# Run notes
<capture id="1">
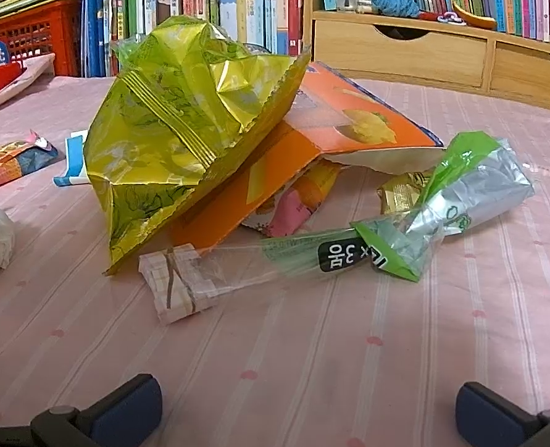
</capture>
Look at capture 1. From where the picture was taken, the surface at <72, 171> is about 32 cm away.
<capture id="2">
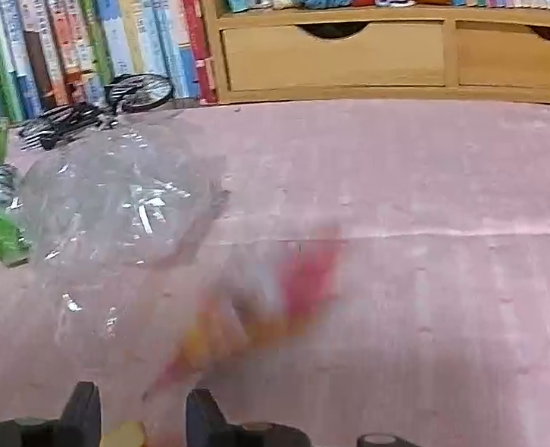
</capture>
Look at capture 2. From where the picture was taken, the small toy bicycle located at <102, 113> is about 51 cm away.
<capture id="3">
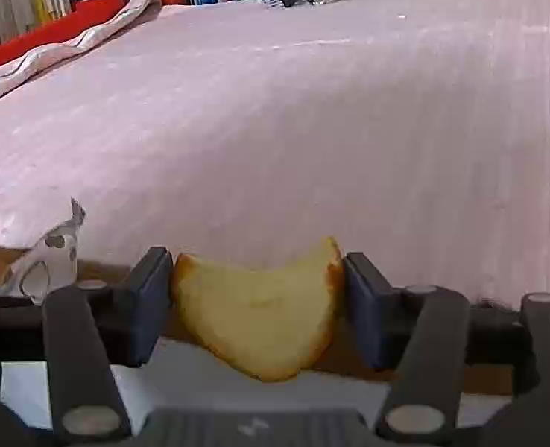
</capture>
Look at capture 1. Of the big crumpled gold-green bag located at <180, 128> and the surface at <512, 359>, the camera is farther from the big crumpled gold-green bag located at <180, 128>.
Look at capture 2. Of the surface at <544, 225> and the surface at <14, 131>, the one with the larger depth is the surface at <14, 131>.
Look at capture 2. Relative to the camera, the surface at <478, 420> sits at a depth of 20 cm.
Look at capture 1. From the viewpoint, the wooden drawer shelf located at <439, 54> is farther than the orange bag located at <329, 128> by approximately 33 cm.
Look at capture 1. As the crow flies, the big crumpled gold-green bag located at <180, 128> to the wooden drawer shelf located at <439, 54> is 46 cm.
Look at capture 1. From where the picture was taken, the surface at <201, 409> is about 14 cm away.
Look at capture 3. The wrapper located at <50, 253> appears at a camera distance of 20 cm.
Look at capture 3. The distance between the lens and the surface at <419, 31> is 45 cm.
